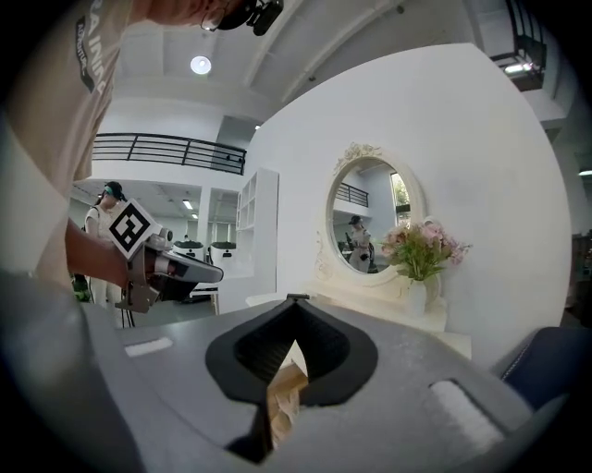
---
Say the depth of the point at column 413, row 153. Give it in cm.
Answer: 42.1 centimetres
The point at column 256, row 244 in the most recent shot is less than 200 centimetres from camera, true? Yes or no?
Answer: Yes
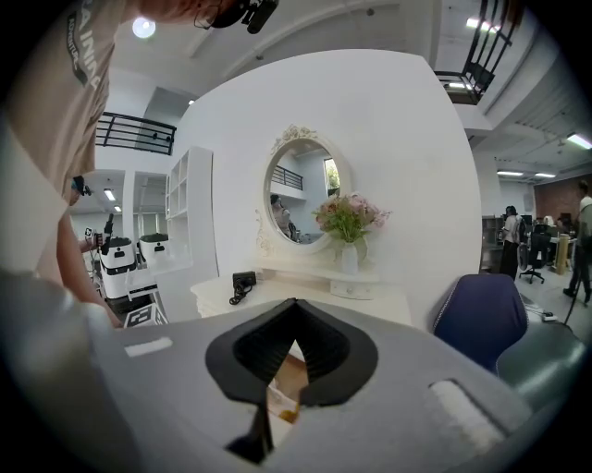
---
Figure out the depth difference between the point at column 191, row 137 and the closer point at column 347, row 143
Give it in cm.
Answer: 93.3 centimetres
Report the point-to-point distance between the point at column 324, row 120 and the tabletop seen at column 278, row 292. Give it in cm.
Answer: 87.4 centimetres
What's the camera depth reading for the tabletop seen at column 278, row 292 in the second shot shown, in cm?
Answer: 59.9 centimetres
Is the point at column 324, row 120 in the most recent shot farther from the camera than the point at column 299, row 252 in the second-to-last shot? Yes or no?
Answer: No
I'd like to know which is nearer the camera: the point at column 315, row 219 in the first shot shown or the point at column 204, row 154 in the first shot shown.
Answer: The point at column 315, row 219 in the first shot shown
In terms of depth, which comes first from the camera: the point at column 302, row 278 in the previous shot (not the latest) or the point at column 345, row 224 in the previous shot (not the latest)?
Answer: The point at column 345, row 224 in the previous shot (not the latest)
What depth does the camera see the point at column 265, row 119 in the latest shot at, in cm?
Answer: 80.0 centimetres
